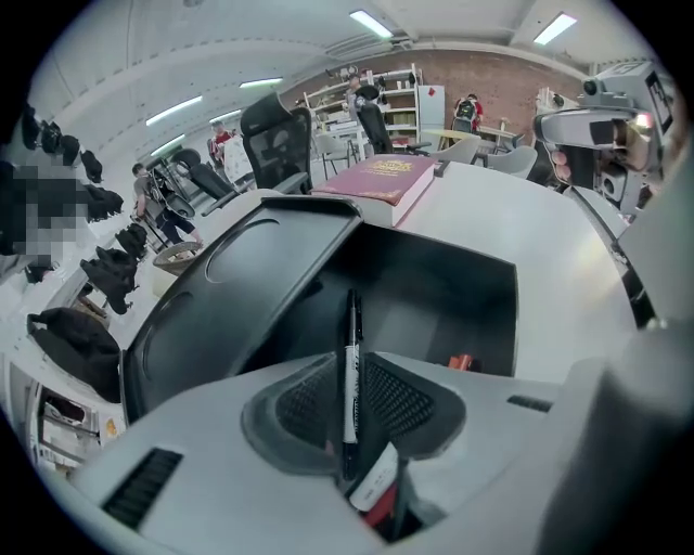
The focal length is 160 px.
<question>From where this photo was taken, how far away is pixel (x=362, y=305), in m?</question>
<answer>0.149 metres.</answer>
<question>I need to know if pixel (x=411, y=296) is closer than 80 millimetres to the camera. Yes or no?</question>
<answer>No.</answer>
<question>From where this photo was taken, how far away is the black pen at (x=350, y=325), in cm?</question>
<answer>12.2 centimetres.</answer>
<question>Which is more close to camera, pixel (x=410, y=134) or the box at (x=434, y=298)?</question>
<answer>The box at (x=434, y=298).</answer>
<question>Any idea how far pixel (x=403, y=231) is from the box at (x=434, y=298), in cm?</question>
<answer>6.8 centimetres.</answer>
